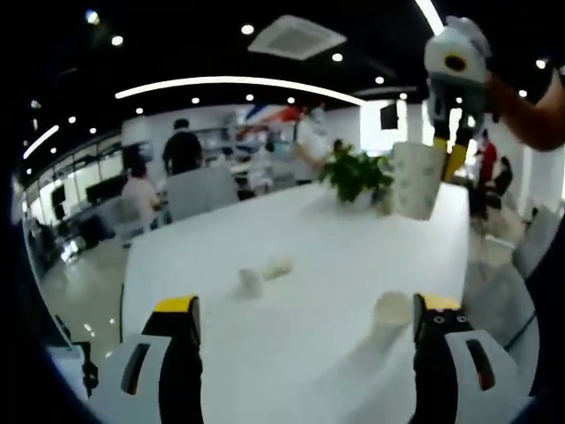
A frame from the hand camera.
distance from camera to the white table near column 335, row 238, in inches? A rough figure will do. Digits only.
26
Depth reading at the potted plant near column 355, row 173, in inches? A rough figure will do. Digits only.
30
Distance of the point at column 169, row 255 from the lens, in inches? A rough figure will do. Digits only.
23
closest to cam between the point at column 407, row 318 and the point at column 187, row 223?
point at column 407, row 318
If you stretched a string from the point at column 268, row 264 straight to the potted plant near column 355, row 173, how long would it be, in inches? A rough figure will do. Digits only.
21
